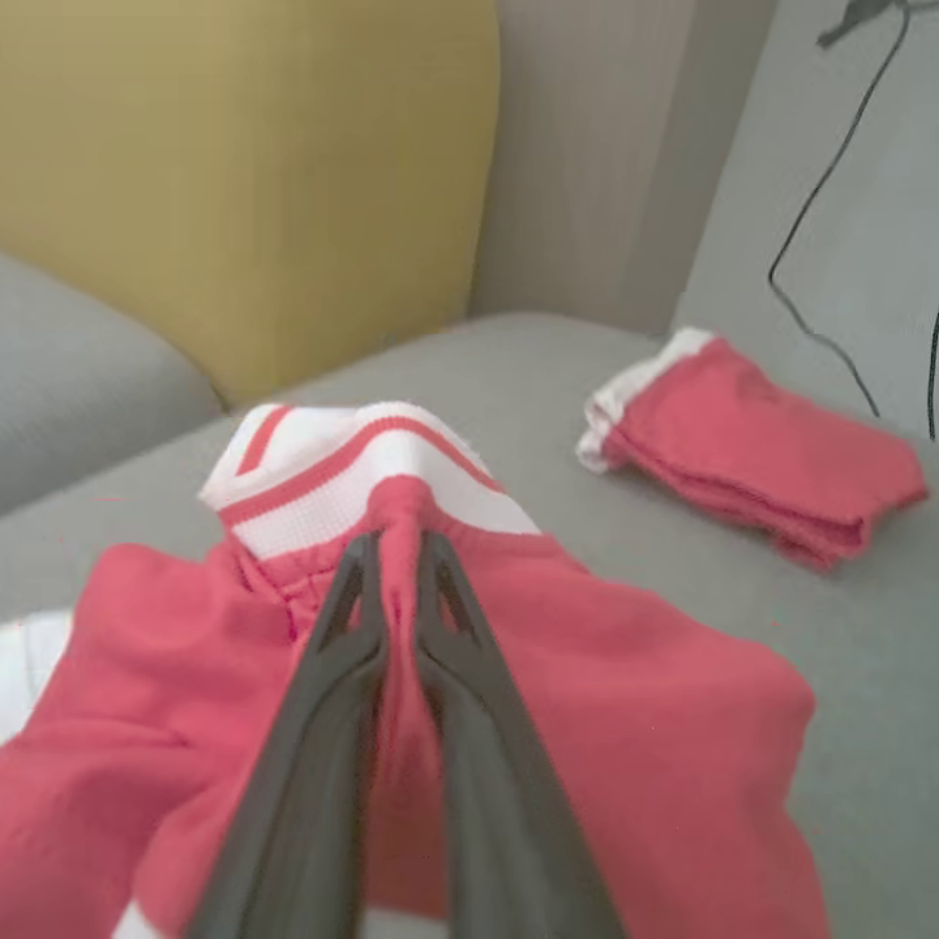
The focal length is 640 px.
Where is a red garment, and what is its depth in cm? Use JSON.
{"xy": [770, 461], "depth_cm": 33.5}
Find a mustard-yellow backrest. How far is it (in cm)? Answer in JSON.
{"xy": [214, 151], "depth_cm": 50.2}
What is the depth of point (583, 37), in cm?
57.0
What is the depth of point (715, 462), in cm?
33.7
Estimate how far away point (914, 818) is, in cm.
22.1
